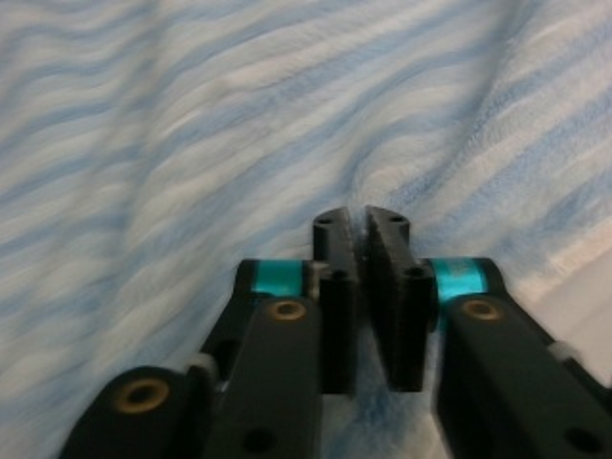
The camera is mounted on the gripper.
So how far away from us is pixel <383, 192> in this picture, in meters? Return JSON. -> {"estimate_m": 0.119}
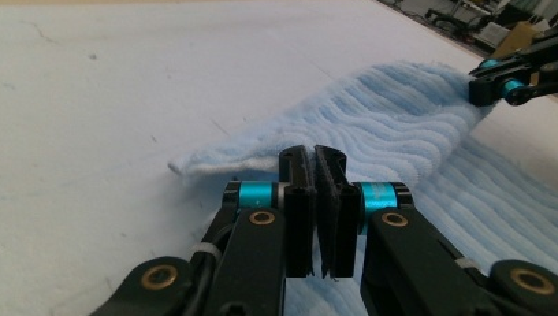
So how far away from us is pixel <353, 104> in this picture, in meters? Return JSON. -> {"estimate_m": 0.241}
